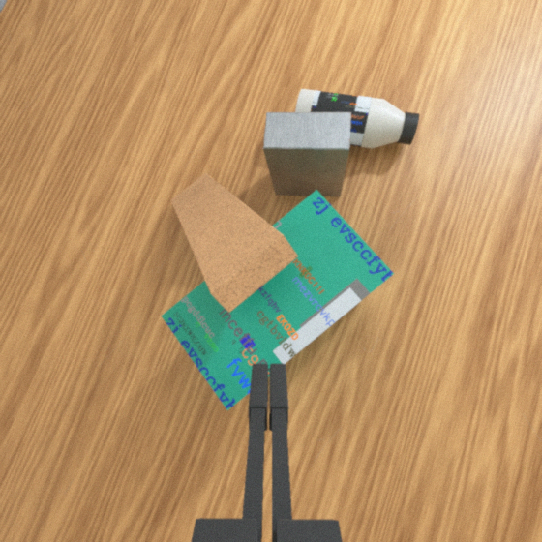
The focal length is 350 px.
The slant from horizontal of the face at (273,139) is 0°.
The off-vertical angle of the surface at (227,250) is 44°.
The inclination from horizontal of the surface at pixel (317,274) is 0°.
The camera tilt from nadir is 13°.
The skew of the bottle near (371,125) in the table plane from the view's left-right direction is 13°.
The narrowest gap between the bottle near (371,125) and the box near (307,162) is 1.9 cm.
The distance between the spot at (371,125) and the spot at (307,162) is 8.8 cm.
